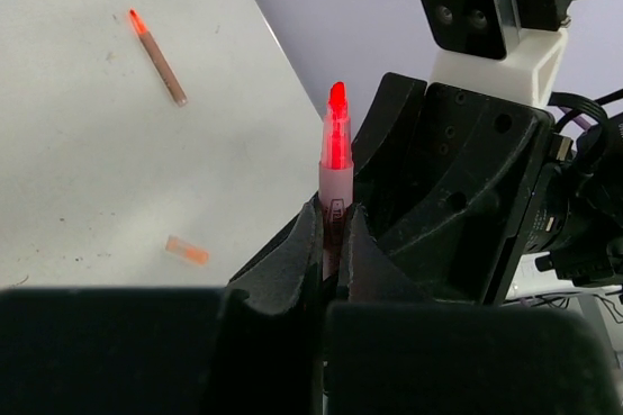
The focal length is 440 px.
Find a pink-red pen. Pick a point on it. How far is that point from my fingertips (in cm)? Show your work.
Where the fingertips would meet: at (340, 214), depth ≈ 14.9 cm
Pink-red pen: at (335, 158), depth ≈ 13.2 cm
Ahead = object depth - fingertip depth = 13.2 - 14.9 = -1.7 cm
Right of the fingertips ≈ -0.1 cm
Down from the fingertips ≈ -1.9 cm
Total distance = √(ahead² + right² + down²) = √((-1.7)² + (-0.1)² + (-1.9)²) = 2.6 cm
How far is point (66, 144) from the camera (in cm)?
34.5
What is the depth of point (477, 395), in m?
0.03
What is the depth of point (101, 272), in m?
0.34
